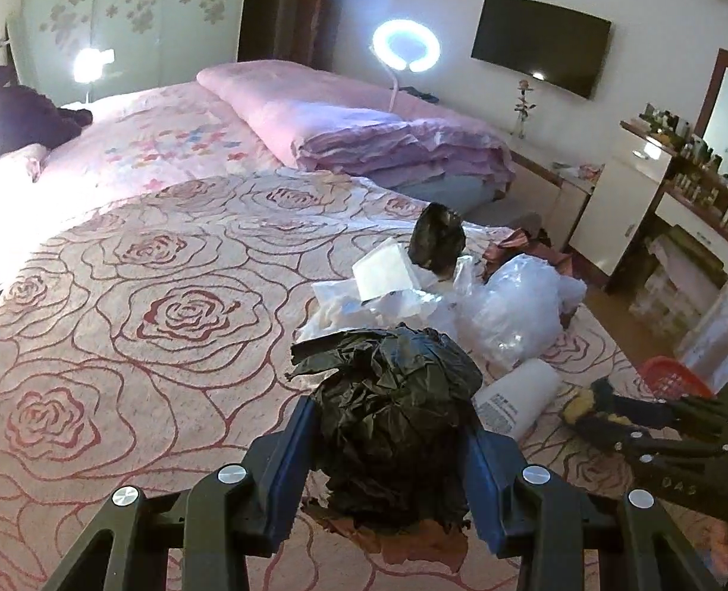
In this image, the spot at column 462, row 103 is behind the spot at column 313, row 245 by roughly 199.7 centimeters.
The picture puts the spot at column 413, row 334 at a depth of 12.2 centimeters.
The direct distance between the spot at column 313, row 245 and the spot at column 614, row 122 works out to 205.6 centimeters.
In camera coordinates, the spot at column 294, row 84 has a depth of 121.8 centimeters.
